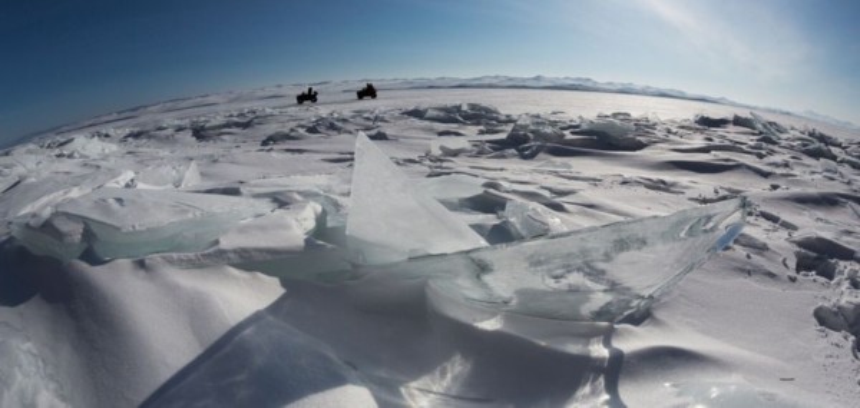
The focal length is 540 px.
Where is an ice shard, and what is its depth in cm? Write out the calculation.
Location: (576, 268)
Edge pixels: (359, 291), (740, 231)
Size in the image = √((740 − 359)² + (291 − 231)²) = 386 px
True size ≈ 115.0 cm
Depth = focal length × true size / size in the image = 540 × 115.0 / 386 = 160.9 cm
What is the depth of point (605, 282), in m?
1.62
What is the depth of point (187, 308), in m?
1.54
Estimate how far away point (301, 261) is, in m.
1.76
